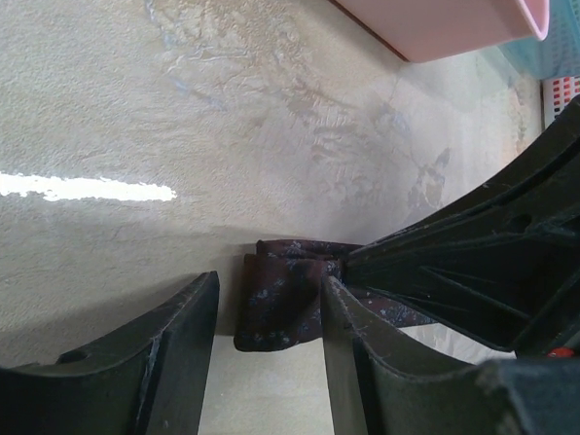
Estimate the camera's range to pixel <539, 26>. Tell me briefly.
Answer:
23.7 cm, roughly.
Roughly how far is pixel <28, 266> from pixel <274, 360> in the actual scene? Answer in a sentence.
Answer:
They're about 11.2 cm apart.
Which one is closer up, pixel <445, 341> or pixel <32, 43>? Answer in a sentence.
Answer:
Pixel <32, 43> is nearer the lens.
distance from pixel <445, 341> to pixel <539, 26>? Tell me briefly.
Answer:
Estimated: 23.9 cm.
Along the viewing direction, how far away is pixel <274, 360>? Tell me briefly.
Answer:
Estimated at 18.0 cm.
